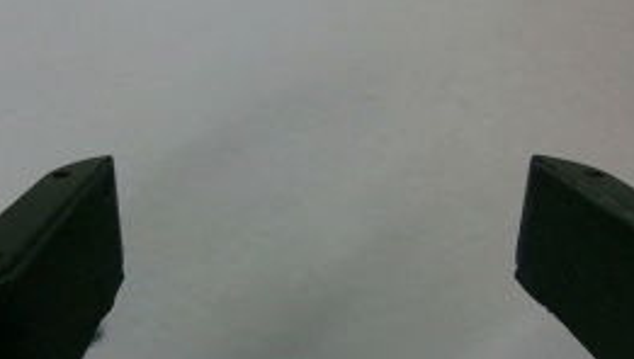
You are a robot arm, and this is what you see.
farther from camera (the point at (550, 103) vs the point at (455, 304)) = the point at (550, 103)
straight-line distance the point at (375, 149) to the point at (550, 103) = 0.066 metres
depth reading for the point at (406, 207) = 0.174 metres
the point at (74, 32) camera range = 0.214 metres
